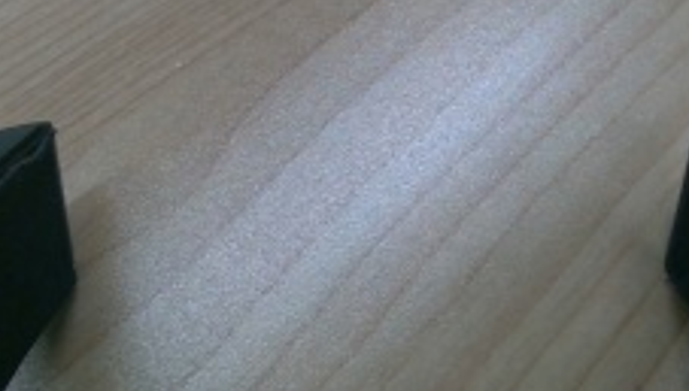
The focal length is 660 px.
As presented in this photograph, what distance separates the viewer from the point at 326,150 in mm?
106

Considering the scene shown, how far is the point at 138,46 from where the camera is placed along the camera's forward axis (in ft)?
0.364

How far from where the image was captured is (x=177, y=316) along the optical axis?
0.096 meters

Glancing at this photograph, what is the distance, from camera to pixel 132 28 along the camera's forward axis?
112mm

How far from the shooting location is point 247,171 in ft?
0.341

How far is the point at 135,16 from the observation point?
0.371 ft

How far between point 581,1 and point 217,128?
68mm

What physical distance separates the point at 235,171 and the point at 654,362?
6.8cm

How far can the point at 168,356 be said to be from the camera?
3.69 inches

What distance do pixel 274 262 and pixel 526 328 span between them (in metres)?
0.038

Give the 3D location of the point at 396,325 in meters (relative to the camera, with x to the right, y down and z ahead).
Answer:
(0.007, 0.019, 0.096)

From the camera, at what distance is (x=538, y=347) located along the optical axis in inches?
3.79

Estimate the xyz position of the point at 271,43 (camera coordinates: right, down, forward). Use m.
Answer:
(-0.013, -0.026, 0.112)

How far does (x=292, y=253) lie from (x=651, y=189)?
57 mm

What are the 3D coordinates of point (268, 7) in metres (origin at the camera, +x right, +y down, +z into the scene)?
(-0.013, -0.033, 0.115)

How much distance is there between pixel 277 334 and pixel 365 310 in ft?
0.043

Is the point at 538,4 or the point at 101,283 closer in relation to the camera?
the point at 101,283

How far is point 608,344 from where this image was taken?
9.7cm

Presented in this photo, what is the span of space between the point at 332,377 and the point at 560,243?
0.131 ft
